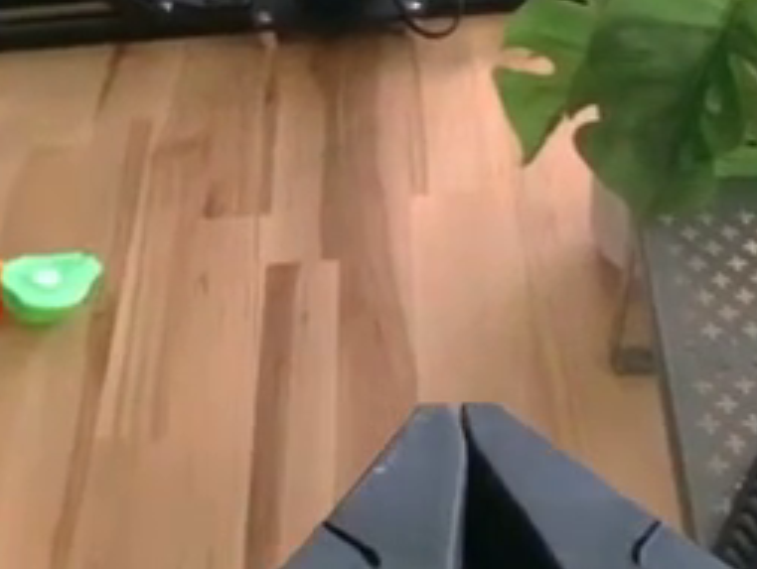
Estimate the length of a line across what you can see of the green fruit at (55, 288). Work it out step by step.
True span ~ 5.1 cm
Edges: (1, 288), (93, 288)
Apparent span = 93 - 1 = 92 px
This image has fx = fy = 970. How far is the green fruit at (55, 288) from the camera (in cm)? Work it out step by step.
Depth = focal length * true span / apparent span = 970 * 5.1 / 92 = 53.8 cm
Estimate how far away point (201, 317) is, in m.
0.563
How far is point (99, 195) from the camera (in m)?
0.629
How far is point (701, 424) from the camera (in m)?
0.347
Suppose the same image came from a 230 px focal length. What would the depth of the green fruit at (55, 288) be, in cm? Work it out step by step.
Depth = focal length * true span / apparent span = 230 * 5.1 / 92 = 12.8 cm
